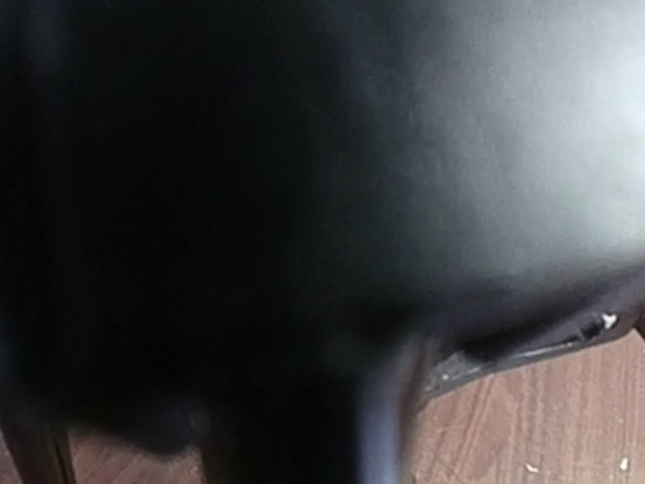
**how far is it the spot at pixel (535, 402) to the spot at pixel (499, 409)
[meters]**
0.028

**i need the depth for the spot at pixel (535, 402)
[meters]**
0.362

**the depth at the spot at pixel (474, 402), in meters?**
0.360

